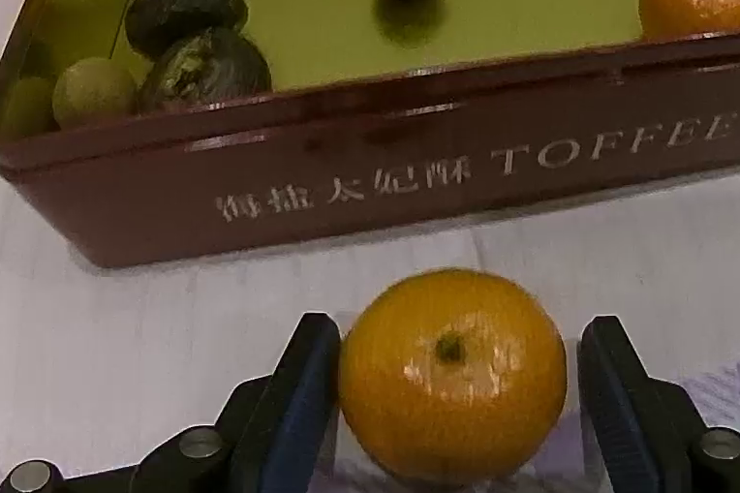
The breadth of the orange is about 4 centimeters.
